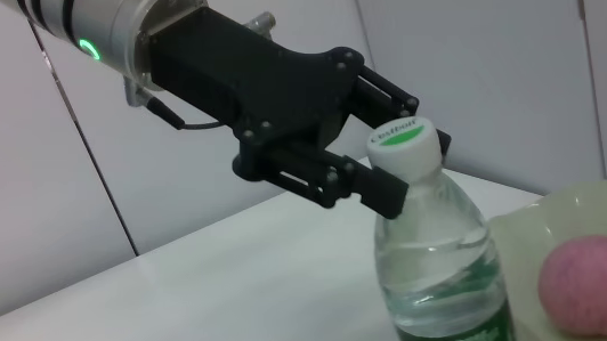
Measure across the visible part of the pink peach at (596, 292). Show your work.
Real size ≈ 6.0 cm
Endpoints: (596, 235), (596, 335)
Size in pixels = 335 - 235 = 100 px
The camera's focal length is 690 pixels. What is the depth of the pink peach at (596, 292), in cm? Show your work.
Distance from the camera = focal length × real size / size in pixels = 690 × 6.0 / 100 = 41.4 cm
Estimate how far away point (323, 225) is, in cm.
74.3
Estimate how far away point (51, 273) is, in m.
0.801
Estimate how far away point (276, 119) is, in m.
0.309
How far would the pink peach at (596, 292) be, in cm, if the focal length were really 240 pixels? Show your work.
Distance from the camera = focal length × real size / size in pixels = 240 × 6.0 / 100 = 14.4 cm
